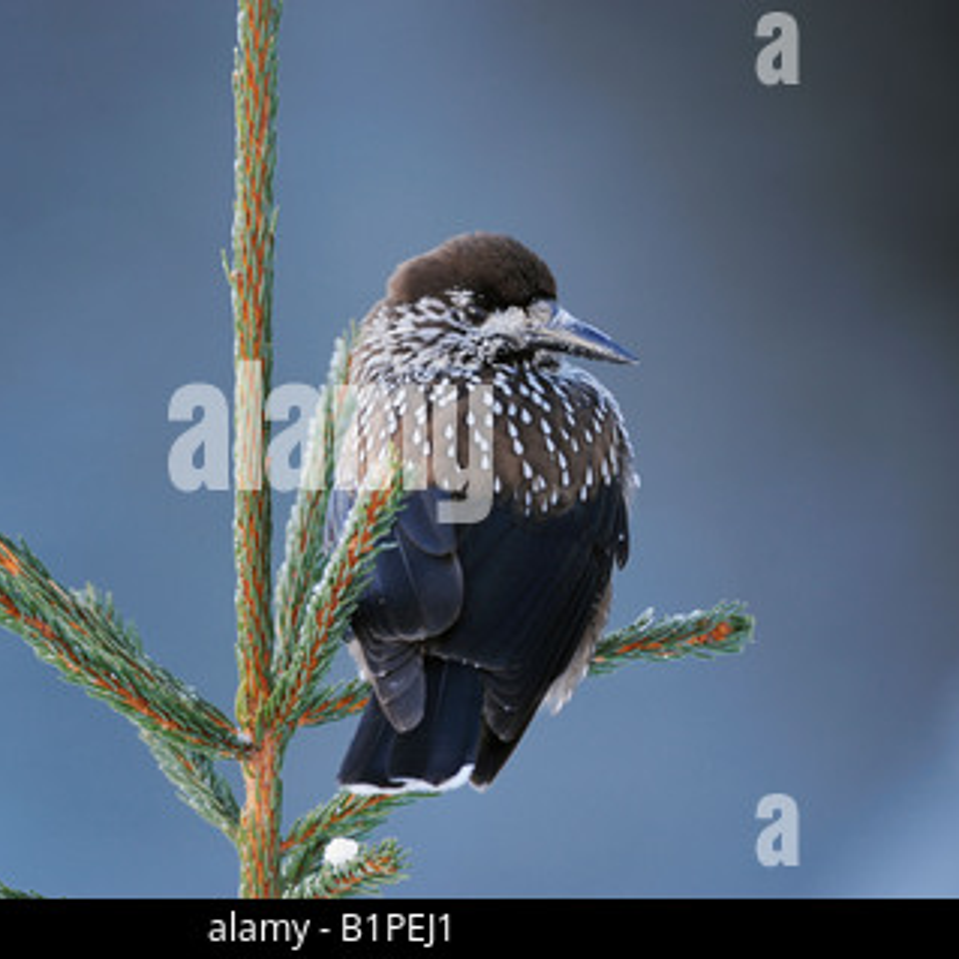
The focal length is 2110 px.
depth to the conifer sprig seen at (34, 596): 70.0 centimeters
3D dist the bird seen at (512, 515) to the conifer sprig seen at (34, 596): 27.8 centimeters
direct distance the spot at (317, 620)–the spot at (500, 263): 33.0 centimeters
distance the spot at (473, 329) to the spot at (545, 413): 6.0 centimeters
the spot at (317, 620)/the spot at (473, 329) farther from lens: the spot at (473, 329)
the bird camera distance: 91.3 centimeters
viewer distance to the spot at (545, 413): 96.2 centimeters
